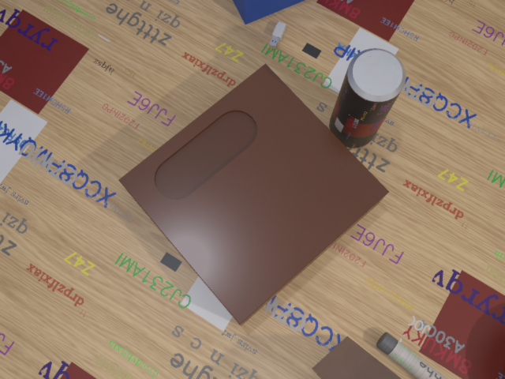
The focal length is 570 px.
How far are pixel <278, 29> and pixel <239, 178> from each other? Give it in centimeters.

20.3 cm

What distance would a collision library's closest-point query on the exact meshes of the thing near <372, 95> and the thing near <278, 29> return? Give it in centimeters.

10.2 cm

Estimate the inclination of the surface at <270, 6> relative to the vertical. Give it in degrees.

0°

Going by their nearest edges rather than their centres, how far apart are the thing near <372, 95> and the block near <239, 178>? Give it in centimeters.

1.4 cm

